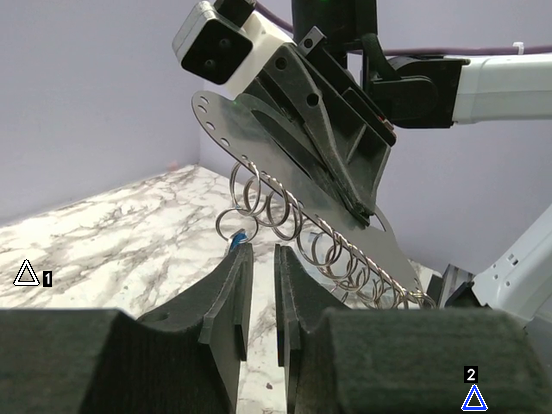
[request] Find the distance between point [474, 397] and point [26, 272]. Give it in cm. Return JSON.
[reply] {"answer_cm": 66.2}
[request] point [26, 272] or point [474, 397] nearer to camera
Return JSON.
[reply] {"answer": "point [474, 397]"}
